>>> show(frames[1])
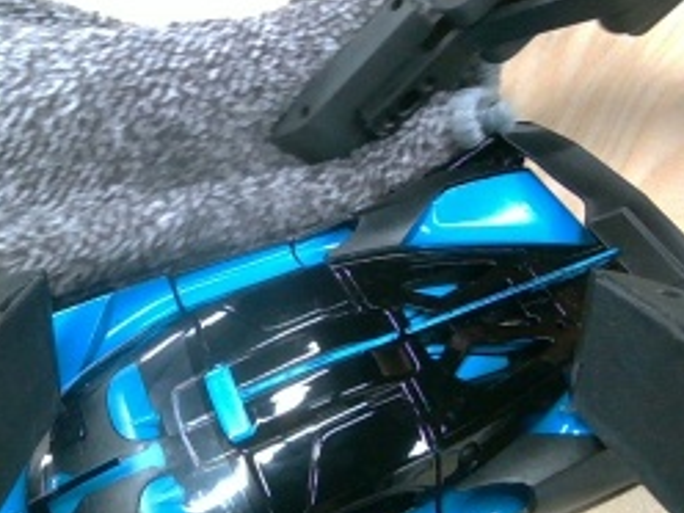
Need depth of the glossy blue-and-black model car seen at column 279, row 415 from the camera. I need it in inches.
3.4

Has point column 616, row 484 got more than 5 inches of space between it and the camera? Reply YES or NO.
NO

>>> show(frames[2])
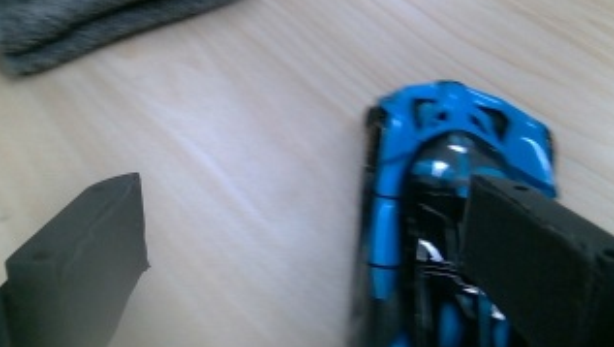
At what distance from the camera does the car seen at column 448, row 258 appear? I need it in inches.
5.3

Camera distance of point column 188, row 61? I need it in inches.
8.1

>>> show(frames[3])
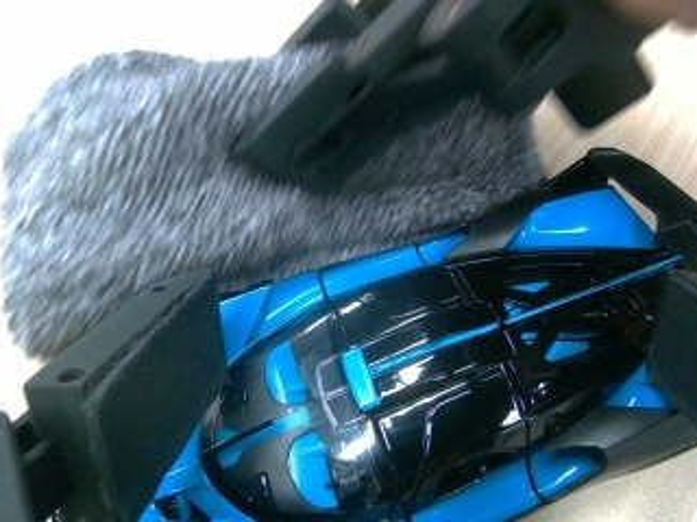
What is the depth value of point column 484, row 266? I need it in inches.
3.9

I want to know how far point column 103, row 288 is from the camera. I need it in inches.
4.3

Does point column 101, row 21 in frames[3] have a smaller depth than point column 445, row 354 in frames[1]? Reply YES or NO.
NO

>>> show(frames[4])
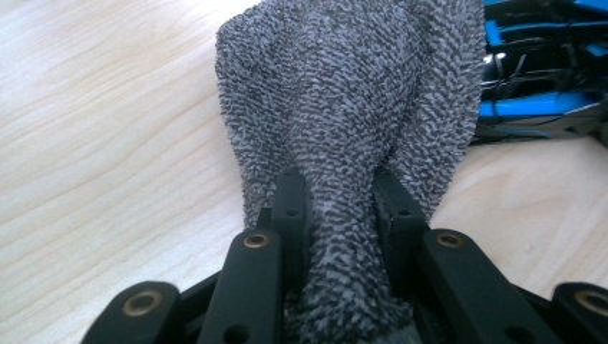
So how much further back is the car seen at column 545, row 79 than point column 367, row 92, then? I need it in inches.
0.8

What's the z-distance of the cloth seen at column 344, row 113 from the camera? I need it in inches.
3.6

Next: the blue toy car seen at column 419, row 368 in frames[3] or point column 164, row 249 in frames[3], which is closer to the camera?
blue toy car seen at column 419, row 368 in frames[3]

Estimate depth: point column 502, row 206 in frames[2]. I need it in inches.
3.4

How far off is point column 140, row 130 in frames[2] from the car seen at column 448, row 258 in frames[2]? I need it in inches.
5.4

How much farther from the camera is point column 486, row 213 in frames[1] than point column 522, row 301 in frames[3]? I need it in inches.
1.1

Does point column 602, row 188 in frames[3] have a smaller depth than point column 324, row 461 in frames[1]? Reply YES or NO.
NO

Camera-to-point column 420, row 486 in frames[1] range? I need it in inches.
3.5

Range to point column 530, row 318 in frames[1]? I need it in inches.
4.2

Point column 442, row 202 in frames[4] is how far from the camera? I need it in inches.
5.1

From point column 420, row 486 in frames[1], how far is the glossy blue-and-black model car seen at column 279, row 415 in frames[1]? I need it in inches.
0.9

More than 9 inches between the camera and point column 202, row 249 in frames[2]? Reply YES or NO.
NO

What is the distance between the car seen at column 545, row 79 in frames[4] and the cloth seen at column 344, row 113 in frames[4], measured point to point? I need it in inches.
3.3

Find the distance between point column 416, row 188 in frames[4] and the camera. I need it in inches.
3.7

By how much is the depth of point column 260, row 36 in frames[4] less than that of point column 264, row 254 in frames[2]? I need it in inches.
1.9

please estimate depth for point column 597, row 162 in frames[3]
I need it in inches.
4.4

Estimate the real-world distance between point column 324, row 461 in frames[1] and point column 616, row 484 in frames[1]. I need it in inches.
1.9

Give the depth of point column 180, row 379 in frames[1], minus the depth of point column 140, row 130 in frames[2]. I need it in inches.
-3.7

